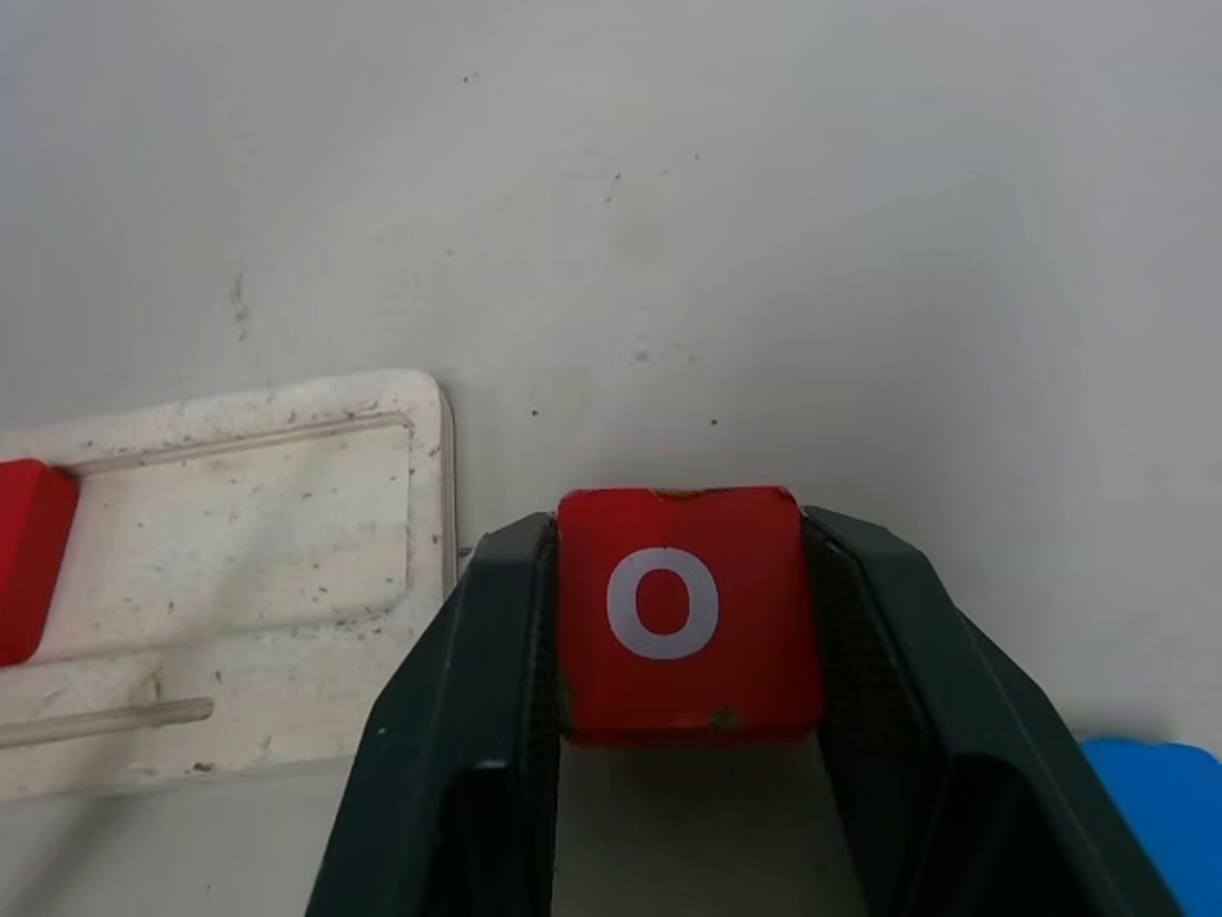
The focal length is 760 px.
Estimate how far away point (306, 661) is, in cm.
10.0
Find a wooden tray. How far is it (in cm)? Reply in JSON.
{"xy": [287, 610], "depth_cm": 10.6}
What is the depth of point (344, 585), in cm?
10.7
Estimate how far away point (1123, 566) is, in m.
0.097
